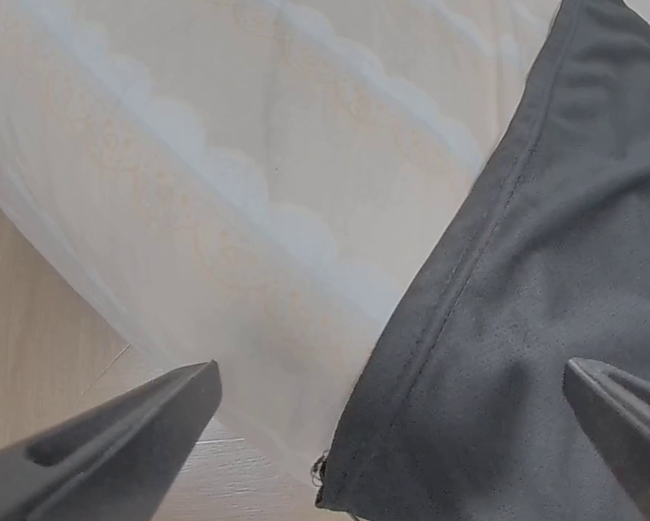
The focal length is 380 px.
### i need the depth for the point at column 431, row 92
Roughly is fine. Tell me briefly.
It's roughly 149mm from the lens.

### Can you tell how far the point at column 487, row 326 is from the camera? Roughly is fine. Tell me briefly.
Close to 120mm.

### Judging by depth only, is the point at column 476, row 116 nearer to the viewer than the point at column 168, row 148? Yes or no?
no

